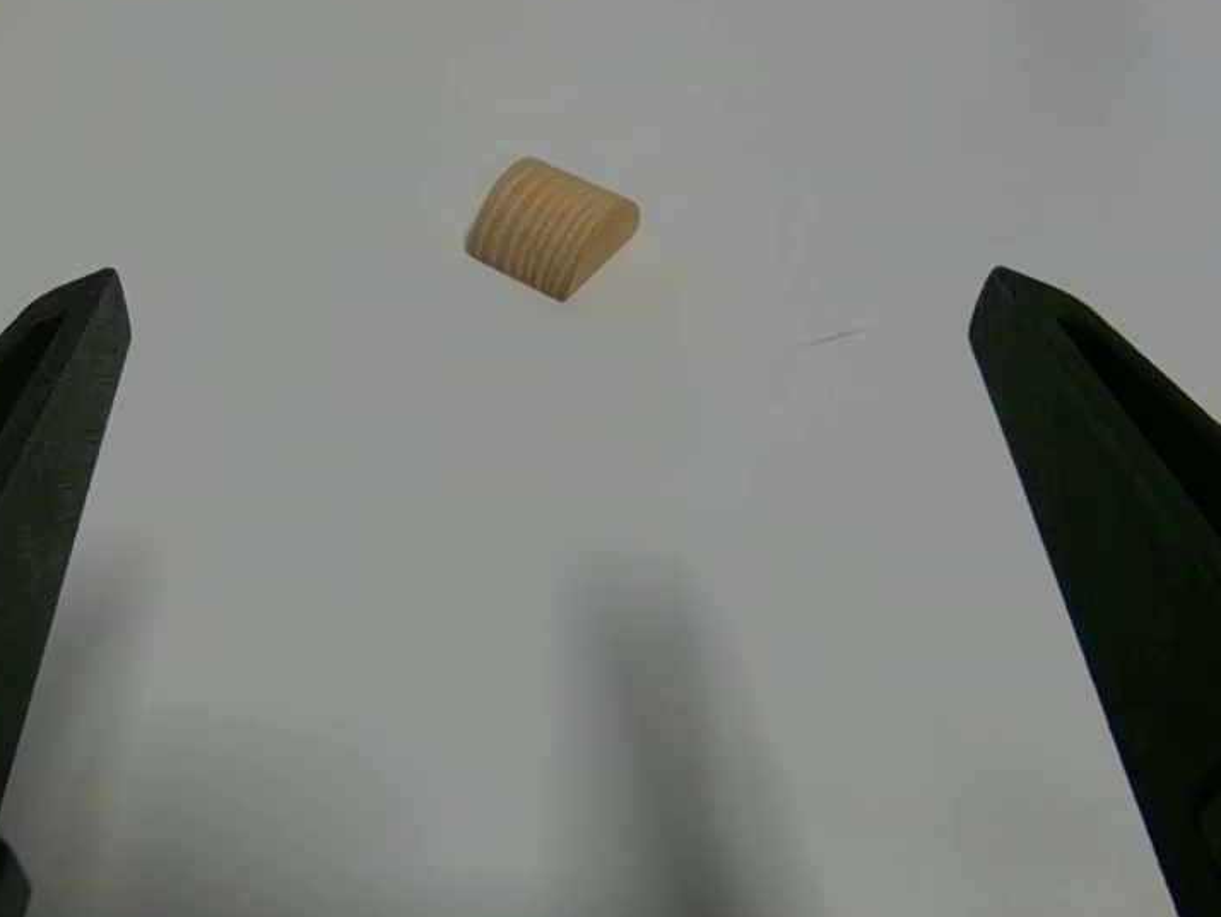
The wooden block at (558, 223) is approximately 3.4 cm in width.
From the viewpoint of this photo, the wooden block at (558, 223) is 27.2 cm away.
